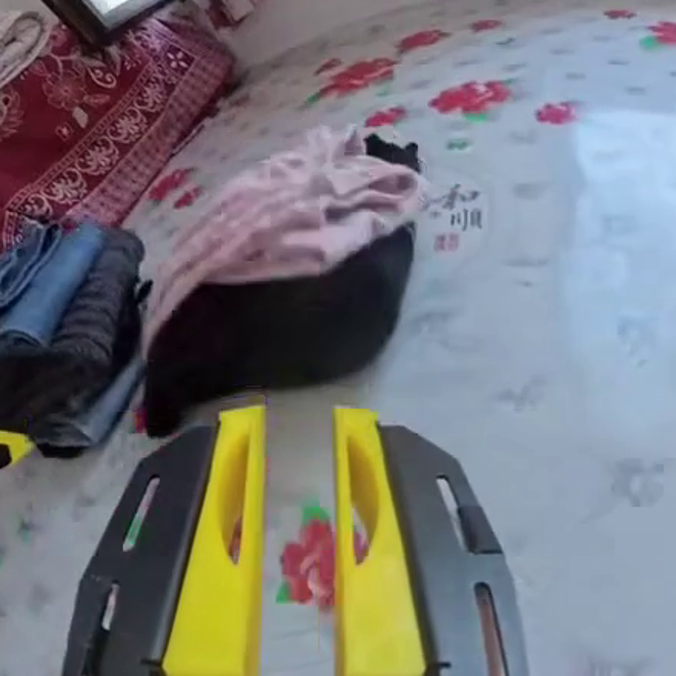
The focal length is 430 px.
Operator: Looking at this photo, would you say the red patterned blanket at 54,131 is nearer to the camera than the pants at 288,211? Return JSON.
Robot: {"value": false}
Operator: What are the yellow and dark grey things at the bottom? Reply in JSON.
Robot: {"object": "gripper jaws"}
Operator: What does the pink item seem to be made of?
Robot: It seems to be made of soft fabric.
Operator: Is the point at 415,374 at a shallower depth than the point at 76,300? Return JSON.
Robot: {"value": true}
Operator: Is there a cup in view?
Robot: No, there isn't one.
